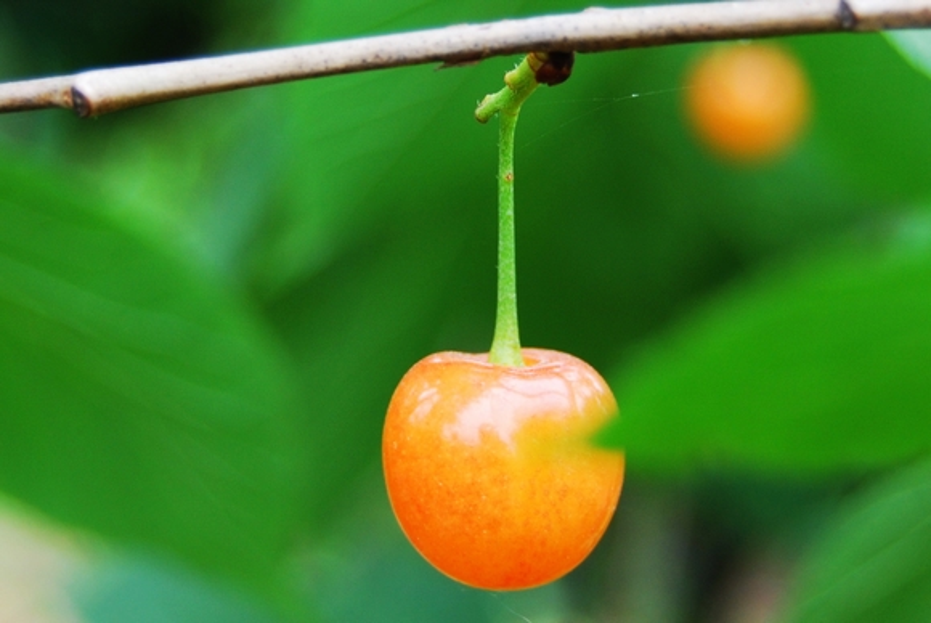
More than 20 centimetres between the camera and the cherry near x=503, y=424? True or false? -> false
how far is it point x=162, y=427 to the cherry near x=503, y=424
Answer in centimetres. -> 7.3 centimetres
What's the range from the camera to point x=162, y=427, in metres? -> 0.199 metres
